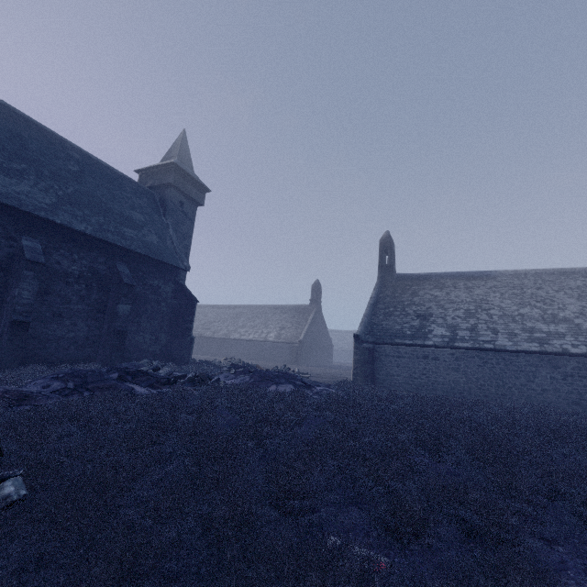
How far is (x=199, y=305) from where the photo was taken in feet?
183

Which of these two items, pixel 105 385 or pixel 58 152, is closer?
pixel 105 385

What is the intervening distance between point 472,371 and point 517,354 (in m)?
2.38

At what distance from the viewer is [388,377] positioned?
18359mm

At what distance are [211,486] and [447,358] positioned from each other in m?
17.2

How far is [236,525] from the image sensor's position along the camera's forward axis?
9.16 ft

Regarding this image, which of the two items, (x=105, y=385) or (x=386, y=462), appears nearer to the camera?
(x=386, y=462)

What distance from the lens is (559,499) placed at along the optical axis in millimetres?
4047

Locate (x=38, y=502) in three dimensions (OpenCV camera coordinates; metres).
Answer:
(-2.12, 1.74, 2.44)

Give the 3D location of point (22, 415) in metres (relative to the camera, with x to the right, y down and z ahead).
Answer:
(-4.82, 2.18, 5.22)

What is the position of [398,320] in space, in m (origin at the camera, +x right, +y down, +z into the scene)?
(7.24, 1.87, 20.23)

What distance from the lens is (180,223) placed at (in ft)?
78.5

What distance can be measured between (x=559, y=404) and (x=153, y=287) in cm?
2350

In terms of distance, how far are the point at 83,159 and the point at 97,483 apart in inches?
835

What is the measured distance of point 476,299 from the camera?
66.1 ft

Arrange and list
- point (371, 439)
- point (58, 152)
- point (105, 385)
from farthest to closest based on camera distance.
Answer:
point (58, 152), point (105, 385), point (371, 439)

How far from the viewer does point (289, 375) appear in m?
15.1

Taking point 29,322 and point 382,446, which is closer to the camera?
point 382,446

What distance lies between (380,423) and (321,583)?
551 cm

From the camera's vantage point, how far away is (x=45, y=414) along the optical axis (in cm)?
534

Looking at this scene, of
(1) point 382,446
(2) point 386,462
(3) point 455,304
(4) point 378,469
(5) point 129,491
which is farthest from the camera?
(3) point 455,304

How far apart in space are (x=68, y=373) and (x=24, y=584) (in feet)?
30.2

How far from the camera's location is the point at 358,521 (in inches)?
138
